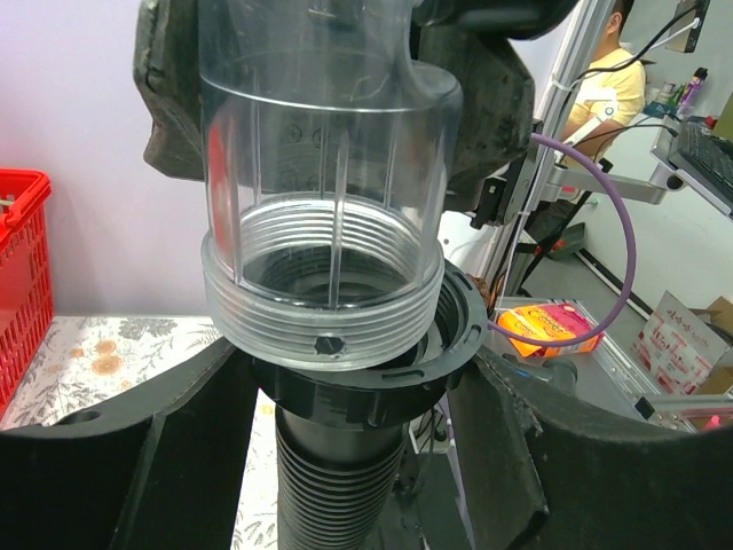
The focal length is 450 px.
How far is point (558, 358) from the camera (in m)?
0.805
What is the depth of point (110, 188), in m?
0.670
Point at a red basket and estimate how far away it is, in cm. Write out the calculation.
Pixel: (26, 303)
Edges: (26, 171), (26, 370)
Apparent size = 370 - 171 = 199 px
Physical size ≈ 27.8 cm
Depth = focal length · physical size / apparent size = 450 · 27.8 / 199 = 62.9 cm
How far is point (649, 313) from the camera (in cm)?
237.4
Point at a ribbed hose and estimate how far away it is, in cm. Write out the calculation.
Pixel: (329, 503)
Edges: (278, 481), (393, 481)
Apparent size = 393 - 278 = 115 px
Physical size ≈ 3.5 cm
Depth = focal length · physical size / apparent size = 450 · 3.5 / 115 = 13.7 cm
